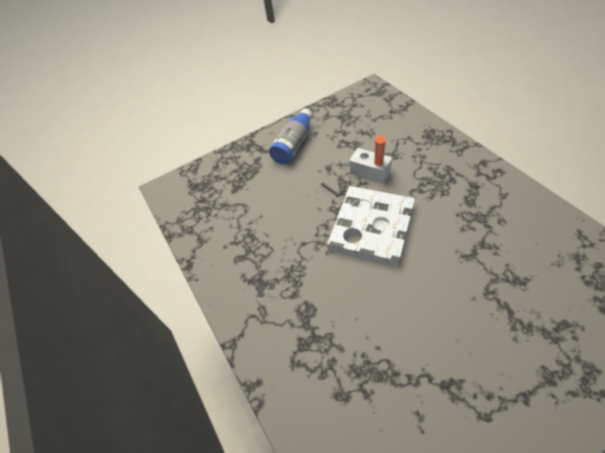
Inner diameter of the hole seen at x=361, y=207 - 41 mm
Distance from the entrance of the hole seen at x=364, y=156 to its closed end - 13 mm
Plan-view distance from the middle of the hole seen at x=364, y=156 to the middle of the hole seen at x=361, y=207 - 121 mm
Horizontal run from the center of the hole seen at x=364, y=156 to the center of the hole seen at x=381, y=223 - 162 mm
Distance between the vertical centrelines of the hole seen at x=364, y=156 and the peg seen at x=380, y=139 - 35 mm
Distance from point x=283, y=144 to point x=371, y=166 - 193 mm
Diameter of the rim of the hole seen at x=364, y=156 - 20 mm
